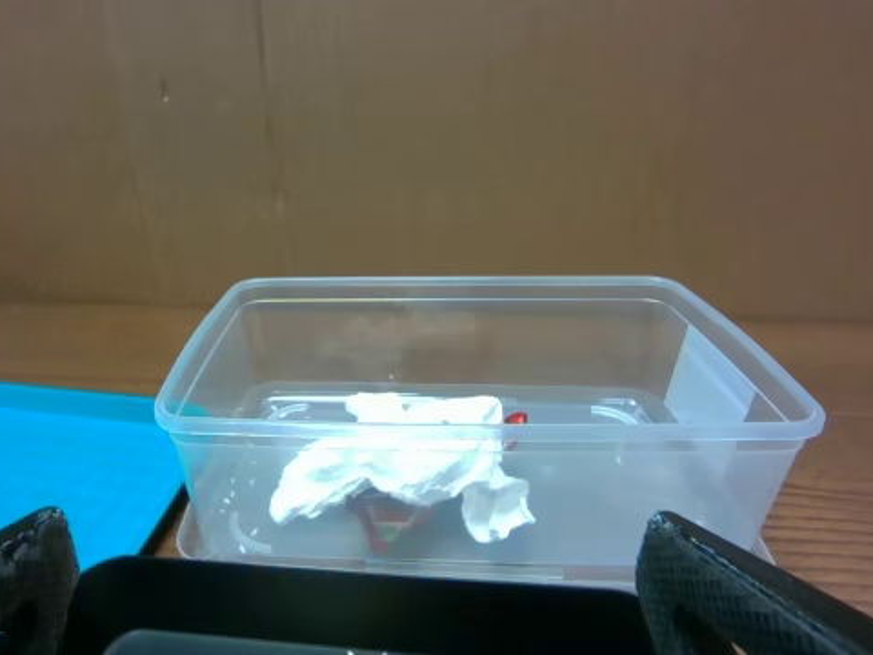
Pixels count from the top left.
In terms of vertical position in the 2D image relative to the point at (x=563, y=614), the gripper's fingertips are further up.
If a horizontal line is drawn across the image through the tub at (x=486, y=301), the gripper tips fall below it.
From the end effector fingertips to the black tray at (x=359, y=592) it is 19.6 centimeters.
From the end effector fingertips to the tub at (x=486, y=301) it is 35.2 centimeters.
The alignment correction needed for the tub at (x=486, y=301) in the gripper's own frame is 9.4 centimeters to the right and 9.1 centimeters down.
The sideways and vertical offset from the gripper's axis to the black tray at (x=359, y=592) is 0.2 centimeters to the right and 15.3 centimeters down.
